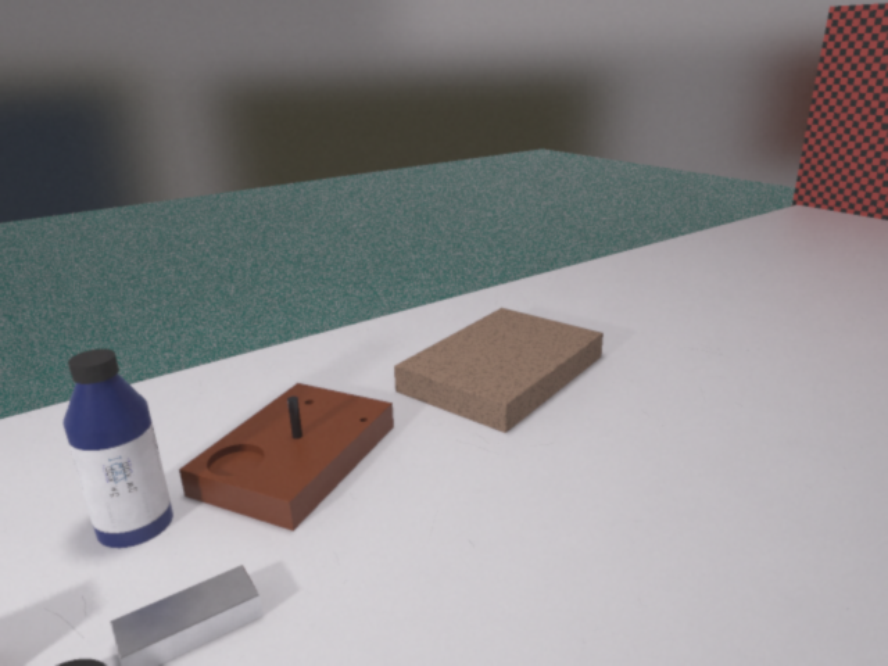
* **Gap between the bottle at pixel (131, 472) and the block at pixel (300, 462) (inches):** 0.6
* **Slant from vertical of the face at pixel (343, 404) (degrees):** 90
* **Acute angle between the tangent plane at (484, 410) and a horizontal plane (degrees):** 90
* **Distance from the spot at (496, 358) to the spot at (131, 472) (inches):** 14.6
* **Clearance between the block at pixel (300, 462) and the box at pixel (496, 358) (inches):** 2.1
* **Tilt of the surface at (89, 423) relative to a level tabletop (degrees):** 62
